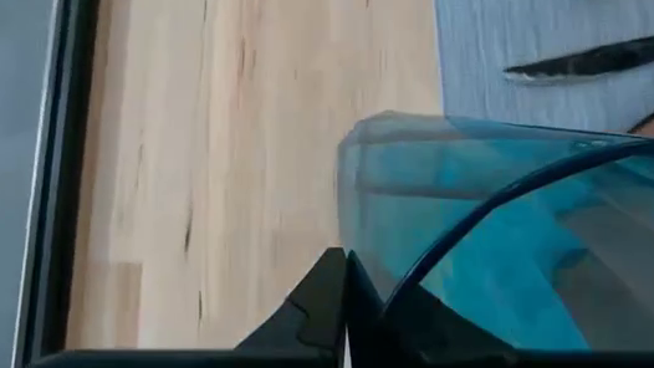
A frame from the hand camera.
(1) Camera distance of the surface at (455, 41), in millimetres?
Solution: 261mm
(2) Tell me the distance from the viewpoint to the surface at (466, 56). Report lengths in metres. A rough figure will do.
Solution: 0.26m
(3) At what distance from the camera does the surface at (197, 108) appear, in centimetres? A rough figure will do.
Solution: 28cm
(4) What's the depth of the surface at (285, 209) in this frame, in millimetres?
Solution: 259mm
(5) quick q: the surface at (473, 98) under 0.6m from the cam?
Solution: Yes
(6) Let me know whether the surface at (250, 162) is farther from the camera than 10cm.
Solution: Yes
